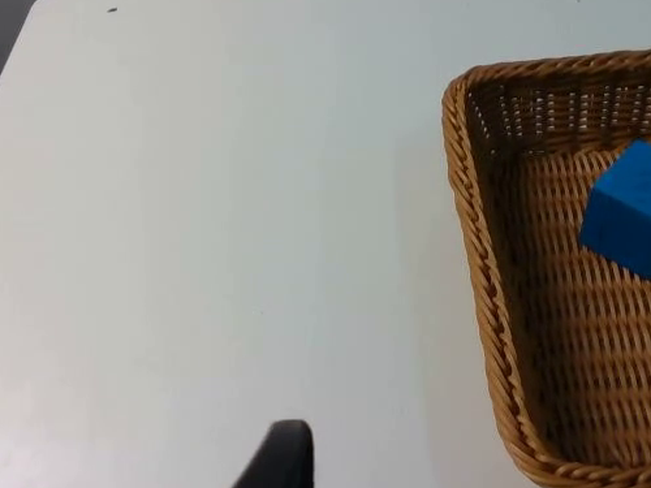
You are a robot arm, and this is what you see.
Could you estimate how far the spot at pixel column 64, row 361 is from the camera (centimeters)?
About 48.9 centimeters
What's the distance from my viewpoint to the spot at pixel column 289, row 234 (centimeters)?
About 53.7 centimeters
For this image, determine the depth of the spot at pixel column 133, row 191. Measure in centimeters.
About 58.1 centimeters
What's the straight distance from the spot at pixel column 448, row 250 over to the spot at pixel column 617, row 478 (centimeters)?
About 20.3 centimeters
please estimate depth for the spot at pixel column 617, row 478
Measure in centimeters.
About 33.9 centimeters
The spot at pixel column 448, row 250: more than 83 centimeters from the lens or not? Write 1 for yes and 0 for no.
0
